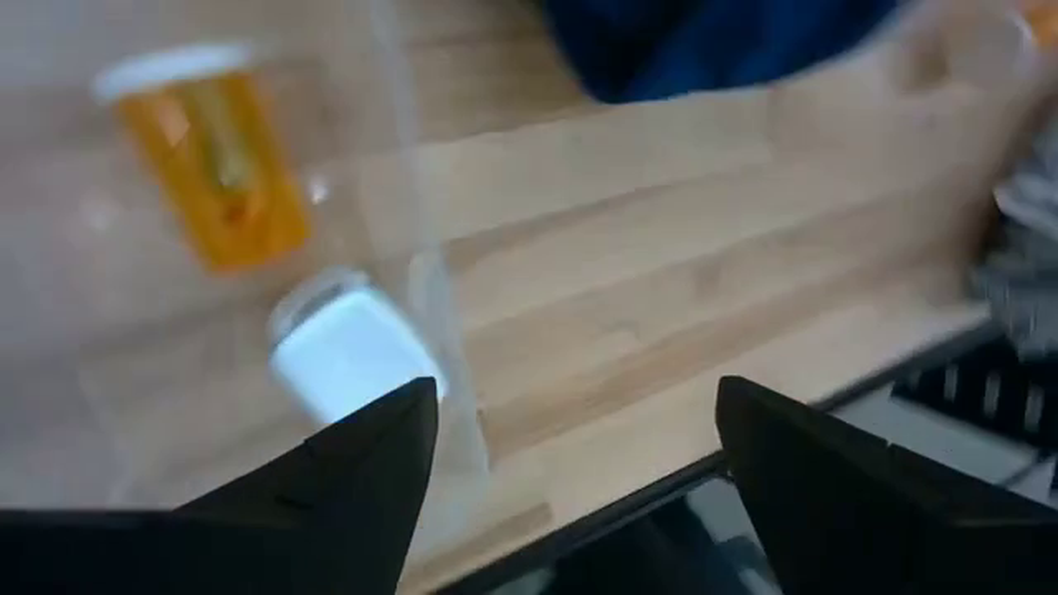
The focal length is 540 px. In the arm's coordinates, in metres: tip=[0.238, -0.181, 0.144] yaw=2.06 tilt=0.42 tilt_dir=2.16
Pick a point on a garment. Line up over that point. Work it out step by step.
Garment: at (652, 48)
Going straight down, the gripper lands at: (414, 245)
Gap right in the picture ≈ 0.075 m
Gap up in the picture ≈ 0.080 m
Picture right, in the arm's axes = (cos(yaw), sin(yaw)) = (cos(2.06), sin(2.06)) = (-0.470, 0.883)
Picture up, in the arm's axes = (-sin(yaw), cos(yaw)) = (-0.883, -0.470)
Move = gap right * picture right + gap up * picture up = 0.075 * (-0.470, 0.883) + 0.080 * (-0.883, -0.470) = (-0.106, 0.029) m
New position = tip + move = (0.238, -0.181) + (-0.106, 0.029) = (0.132, -0.152) m
Distance to move = sqrt((-0.106)^2 + 0.029^2) = 0.110 m
Lined up to begin with (within 0.02 m)? 0.110 >= 0.02, so no
